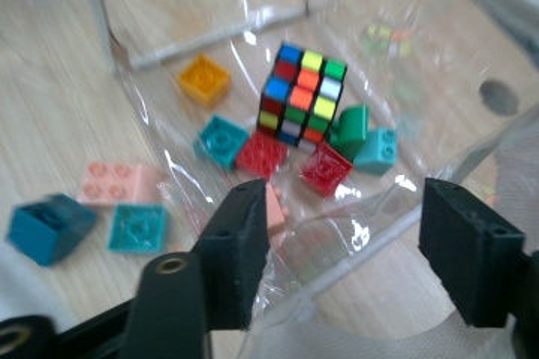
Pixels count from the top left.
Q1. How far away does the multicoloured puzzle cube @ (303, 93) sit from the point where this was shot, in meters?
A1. 0.24

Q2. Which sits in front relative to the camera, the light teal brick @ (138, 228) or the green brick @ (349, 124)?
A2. light teal brick

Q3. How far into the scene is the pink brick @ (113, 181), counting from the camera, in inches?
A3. 9

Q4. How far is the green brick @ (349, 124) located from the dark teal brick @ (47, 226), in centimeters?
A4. 21

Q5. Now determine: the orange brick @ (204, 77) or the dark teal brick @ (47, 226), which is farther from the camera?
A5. orange brick

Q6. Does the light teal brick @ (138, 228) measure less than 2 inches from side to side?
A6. yes

